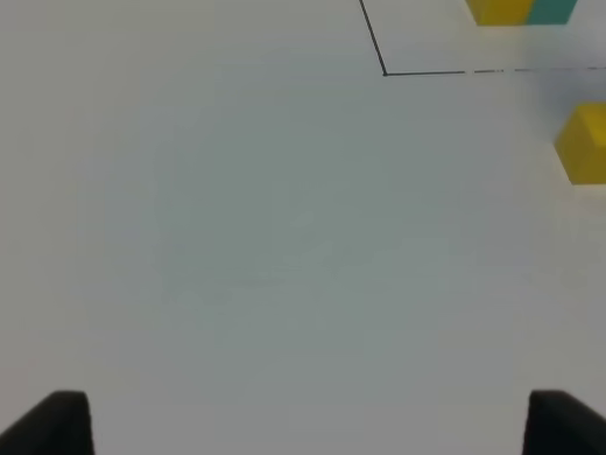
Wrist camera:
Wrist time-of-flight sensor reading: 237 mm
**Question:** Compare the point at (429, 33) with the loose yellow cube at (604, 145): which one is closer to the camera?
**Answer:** the loose yellow cube

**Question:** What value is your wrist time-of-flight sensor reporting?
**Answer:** My wrist time-of-flight sensor is reporting 237 mm.

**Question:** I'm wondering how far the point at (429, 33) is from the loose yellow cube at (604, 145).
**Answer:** about 0.181 m

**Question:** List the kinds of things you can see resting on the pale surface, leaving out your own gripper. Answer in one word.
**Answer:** Blocks

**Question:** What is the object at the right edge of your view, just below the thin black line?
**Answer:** It is a yellow block.

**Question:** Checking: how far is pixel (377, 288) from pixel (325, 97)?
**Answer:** about 0.170 m

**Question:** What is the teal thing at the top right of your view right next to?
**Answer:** A yellow block

